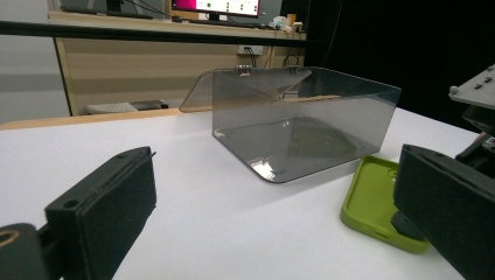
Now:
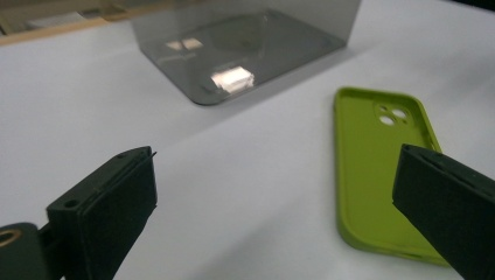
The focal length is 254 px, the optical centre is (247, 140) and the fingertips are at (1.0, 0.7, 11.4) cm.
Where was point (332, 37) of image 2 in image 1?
[366, 144]
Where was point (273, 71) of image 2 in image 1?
[326, 163]
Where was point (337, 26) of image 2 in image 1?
[372, 136]
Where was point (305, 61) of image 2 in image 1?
[347, 159]
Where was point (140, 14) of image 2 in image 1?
[223, 108]
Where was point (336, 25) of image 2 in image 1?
[371, 135]
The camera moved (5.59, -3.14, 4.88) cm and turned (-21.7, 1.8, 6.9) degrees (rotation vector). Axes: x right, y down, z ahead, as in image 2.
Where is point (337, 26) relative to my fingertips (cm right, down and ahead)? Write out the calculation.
Match in image 1: (372, 136)
Lens distortion: small
Corrected for the turn = (372, 136) rotated by (21.7, -1.8, -6.9) degrees = (366, 19)
Shift in x = 366 - 337 = 29 px
Pixels from centre = 366 - 247 = 119 px
Depth = (focal length · move right - pixels from centre · move ahead) / shift = (254 · 5.59 - 119 · 4.88) / 29 = (1419.86 - 580.72) / 29 = 839.14 / 29 = 28.9 cm
Right of the camera = (x - centre x) · depth / focal length = (337 - 247) · 28.9 / 254 = 10.2 cm
Down from the camera = (y - centre y) · depth / focal length = (26 - 140) · 28.9 / 254 = -13.0 cm
Offset = (right, down, depth) - fingertips = (10.2, -13.0, 28.9) - (1.0, 0.7, 11.4) = (9.2, -13.7, 17.5) cm
Between the fingers? no
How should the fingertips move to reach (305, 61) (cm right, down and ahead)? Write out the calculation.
Match in image 1: (347, 159)
Lens distortion: small
Corrected for the turn = (347, 159) rotated by (21.7, -1.8, -6.9) degrees = (339, 48)
Shift in x = 339 - 305 = 34 px
Pixels from centre = 339 - 247 = 92 px
Depth = (focal length · move right - pixels from centre · move ahead) / shift = (254 · 5.59 - 92 · 4.88) / 34 = (1419.86 - 448.96) / 34 = 970.9 / 34 = 28.6 cm
Right of the camera = (x - centre x) · depth / focal length = (305 - 247) · 28.6 / 254 = 6.5 cm
Down from the camera = (y - centre y) · depth / focal length = (61 - 140) · 28.6 / 254 = -8.9 cm
Offset = (right, down, depth) - fingertips = (6.5, -8.9, 28.6) - (1.0, 0.7, 11.4) = (5.5, -9.6, 17.2) cm
Between the fingers? no
